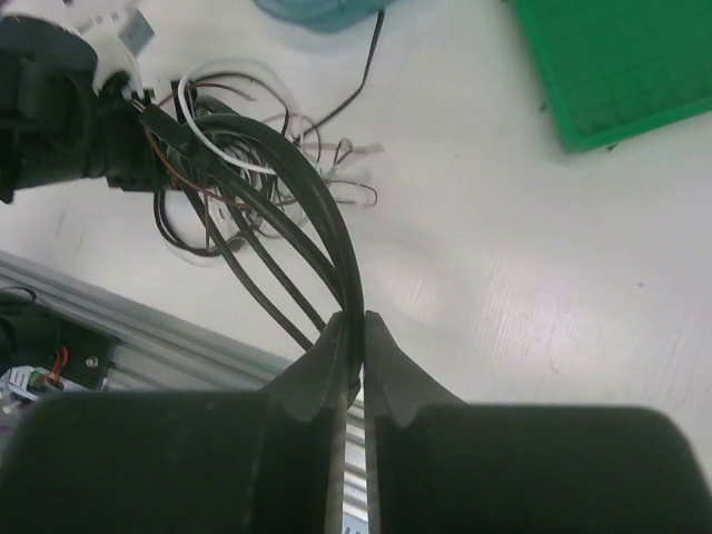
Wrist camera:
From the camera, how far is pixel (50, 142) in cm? 32.1 centimetres
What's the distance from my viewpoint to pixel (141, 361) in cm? 52.2 centimetres
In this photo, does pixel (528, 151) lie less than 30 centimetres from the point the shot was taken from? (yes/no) No
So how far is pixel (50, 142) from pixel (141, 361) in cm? 28.8 centimetres
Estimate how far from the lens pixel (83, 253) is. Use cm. 55.3 centimetres
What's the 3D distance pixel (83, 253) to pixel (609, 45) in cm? 64.4 centimetres
